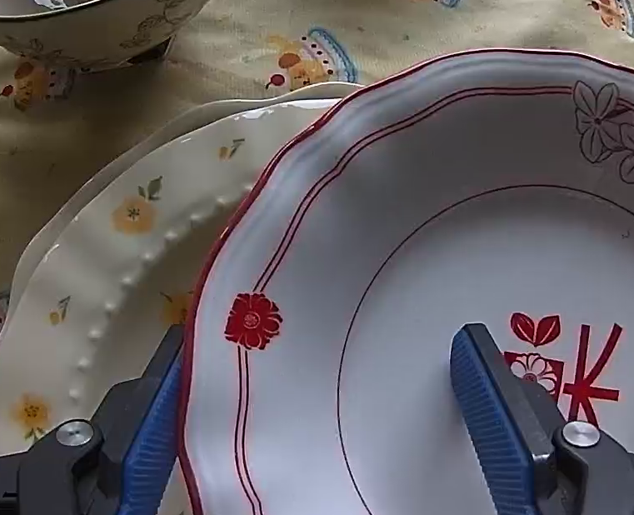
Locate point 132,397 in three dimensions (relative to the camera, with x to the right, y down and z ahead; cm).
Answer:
(-3.5, 2.8, 9.2)

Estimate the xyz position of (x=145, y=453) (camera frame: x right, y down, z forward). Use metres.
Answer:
(-0.030, 0.035, 0.083)

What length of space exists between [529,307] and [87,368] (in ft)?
0.39

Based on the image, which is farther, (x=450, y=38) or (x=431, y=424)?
(x=450, y=38)

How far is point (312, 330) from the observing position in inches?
4.66

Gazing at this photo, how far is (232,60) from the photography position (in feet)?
0.64

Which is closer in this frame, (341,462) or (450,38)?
(341,462)

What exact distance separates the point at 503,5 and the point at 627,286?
16.4 cm

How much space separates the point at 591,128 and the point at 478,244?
0.05 m

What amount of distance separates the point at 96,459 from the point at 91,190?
8.8cm

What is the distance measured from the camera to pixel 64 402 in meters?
0.12

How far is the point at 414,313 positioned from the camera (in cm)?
12.9

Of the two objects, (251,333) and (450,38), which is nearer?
(251,333)

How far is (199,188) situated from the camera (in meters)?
0.14

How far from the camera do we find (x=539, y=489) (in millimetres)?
73

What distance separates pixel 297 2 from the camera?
0.684 ft

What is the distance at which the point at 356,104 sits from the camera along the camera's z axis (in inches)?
4.79

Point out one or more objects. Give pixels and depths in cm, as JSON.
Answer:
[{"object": "red-rimmed plate", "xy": [486, 283], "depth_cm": 13.2}, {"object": "cream plate", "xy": [120, 252], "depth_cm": 13.0}]
